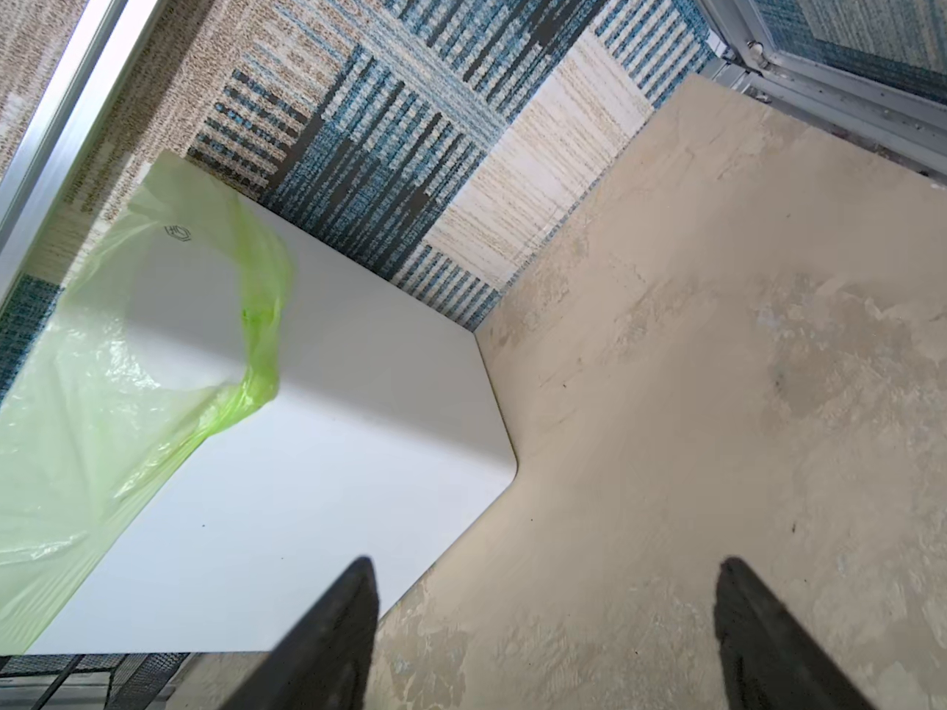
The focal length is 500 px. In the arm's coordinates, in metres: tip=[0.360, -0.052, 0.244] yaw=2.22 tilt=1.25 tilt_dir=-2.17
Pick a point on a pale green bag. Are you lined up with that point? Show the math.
Pale green bag: at (92, 434)
Going straight down, the gripper lands at: (884, 661)
Error right in the picture: about -0.270 m
Error up in the picture: about 0.094 m
Picture right, in the arm's axes = (cos(yaw), sin(yaw)) = (cos(2.22), sin(2.22)) = (-0.605, 0.797)
Picture up, in the arm's axes = (-sin(yaw), cos(yaw)) = (-0.797, -0.605)
Move = error right * picture right + error up * picture up = -0.270 * (-0.605, 0.797) + 0.094 * (-0.797, -0.605) = (0.088, -0.272) m
Target = tip + move = (0.360, -0.052) + (0.088, -0.272) = (0.448, -0.324) m
Length of the move = sqrt(0.088^2 + (-0.272)^2) = 0.286 m
Lined up (within 0.02 m)? 0.286 >= 0.02, so no
